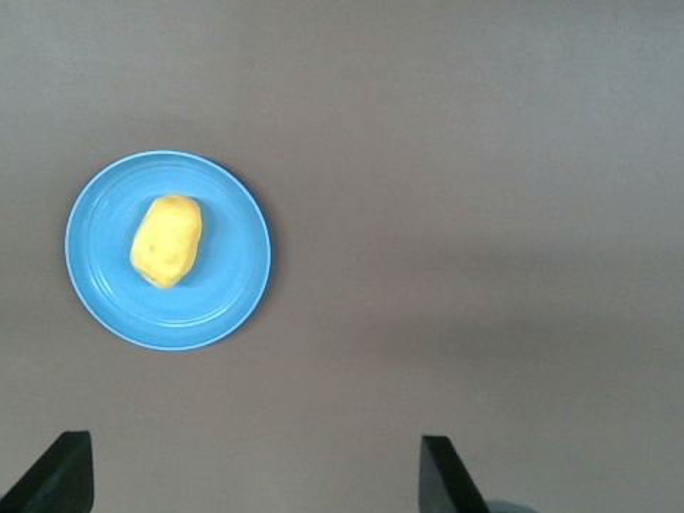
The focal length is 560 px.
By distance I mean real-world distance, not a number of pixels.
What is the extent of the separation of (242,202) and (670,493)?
57.0 cm

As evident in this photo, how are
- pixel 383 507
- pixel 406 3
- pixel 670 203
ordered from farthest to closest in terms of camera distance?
pixel 383 507, pixel 670 203, pixel 406 3

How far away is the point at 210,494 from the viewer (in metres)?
0.609

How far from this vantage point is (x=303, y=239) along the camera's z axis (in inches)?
21.80

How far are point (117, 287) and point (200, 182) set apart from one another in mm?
138

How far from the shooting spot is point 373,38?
1.694 feet

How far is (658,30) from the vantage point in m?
0.539

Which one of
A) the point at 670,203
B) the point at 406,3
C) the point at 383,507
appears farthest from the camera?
the point at 383,507

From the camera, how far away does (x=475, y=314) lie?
23.08 inches

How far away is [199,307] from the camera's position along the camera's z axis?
1.825ft

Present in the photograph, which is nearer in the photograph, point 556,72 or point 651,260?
point 556,72

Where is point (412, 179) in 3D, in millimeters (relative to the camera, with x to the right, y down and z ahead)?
(68, -75, 549)

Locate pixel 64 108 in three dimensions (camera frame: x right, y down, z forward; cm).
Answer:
(-26.4, -14.1, 50.6)

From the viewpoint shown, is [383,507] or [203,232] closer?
[203,232]

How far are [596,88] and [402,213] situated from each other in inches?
8.62

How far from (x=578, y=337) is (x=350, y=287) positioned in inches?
9.66

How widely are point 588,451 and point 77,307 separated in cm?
56.8

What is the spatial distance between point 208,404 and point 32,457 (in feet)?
0.671

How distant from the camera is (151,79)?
507 mm

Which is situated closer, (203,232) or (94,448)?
(203,232)

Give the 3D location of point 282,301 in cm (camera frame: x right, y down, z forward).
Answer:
(-6.1, 4.6, 56.6)

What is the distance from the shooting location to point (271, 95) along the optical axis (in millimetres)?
520

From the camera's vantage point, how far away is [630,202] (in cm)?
57.4
